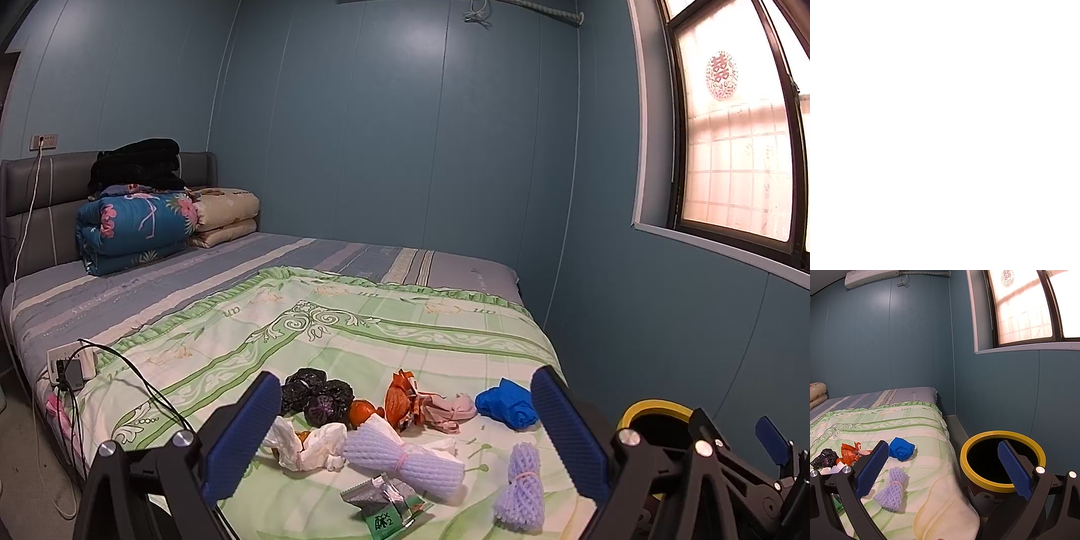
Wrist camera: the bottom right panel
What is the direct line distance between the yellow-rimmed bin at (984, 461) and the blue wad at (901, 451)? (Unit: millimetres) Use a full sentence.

The distance separating the yellow-rimmed bin at (984, 461) and the blue wad at (901, 451) is roughly 313 millimetres.

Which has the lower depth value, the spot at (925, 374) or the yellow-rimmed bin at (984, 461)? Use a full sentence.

Comparing the spot at (925, 374) and the yellow-rimmed bin at (984, 461), the smaller distance from the camera belongs to the yellow-rimmed bin at (984, 461).

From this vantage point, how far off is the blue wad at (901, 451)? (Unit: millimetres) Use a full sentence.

Relative to the camera, the blue wad at (901, 451) sits at a depth of 394 millimetres.

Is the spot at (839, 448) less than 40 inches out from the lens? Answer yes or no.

Yes.

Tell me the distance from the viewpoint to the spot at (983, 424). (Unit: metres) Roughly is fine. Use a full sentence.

The spot at (983, 424) appears at a camera distance of 0.99 metres.

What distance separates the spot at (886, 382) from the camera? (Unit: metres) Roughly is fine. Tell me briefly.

The spot at (886, 382) is at a depth of 1.76 metres.

